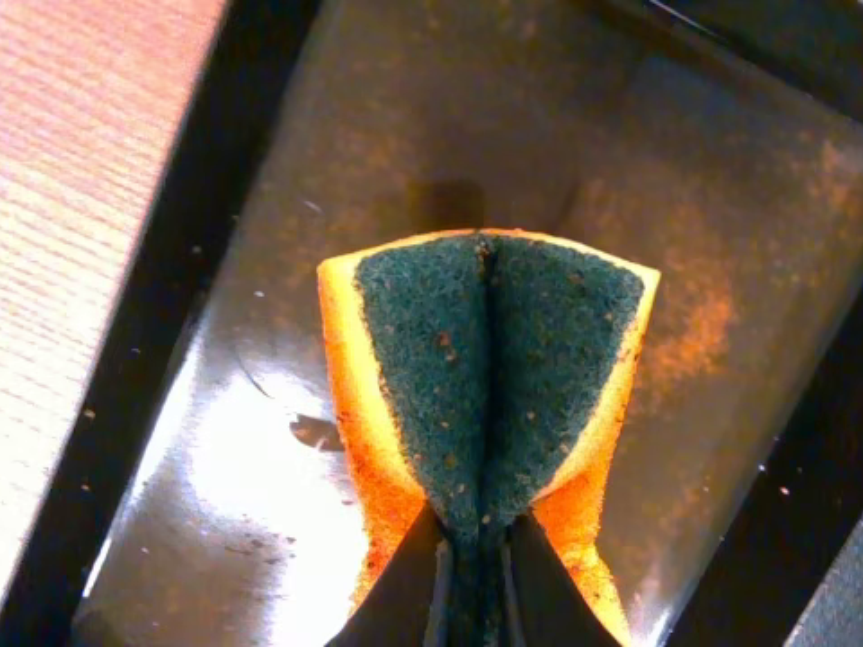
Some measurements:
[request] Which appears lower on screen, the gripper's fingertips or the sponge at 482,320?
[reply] The gripper's fingertips
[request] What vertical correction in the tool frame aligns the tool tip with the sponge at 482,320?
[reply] 1.4 inches up
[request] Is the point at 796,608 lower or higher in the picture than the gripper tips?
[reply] Lower
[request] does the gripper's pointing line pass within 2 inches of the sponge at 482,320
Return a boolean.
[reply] True
